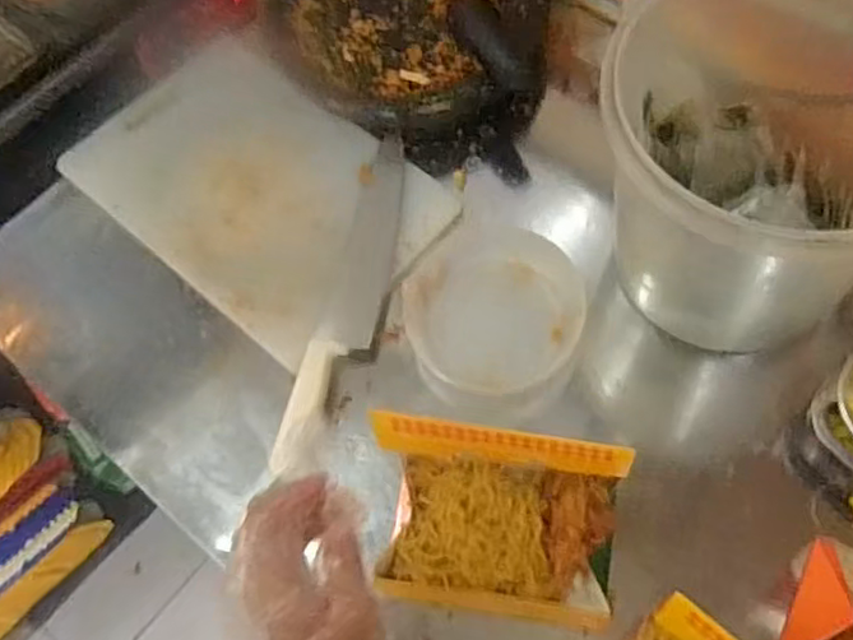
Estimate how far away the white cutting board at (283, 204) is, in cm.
79.8
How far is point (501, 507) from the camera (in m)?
0.518
